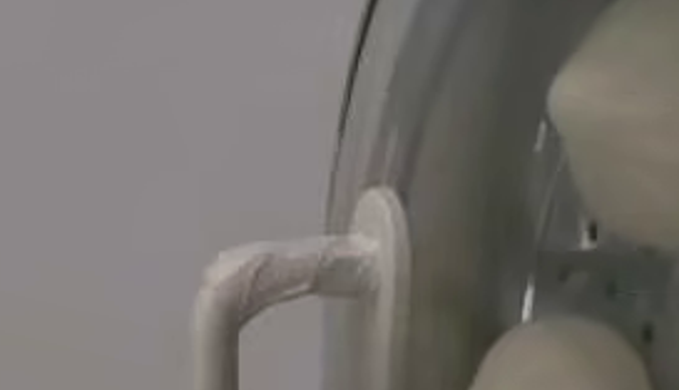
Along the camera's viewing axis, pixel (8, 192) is 489 millimeters out.
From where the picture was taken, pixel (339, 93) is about 564 millimeters away.
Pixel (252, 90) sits 546 millimeters from the camera.
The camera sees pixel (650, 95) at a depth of 215 millimeters.
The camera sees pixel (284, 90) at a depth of 553 millimeters.
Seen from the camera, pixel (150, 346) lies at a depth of 503 millimeters.
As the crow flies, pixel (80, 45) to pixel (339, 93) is 174 millimeters.
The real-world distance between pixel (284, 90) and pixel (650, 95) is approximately 358 millimeters.
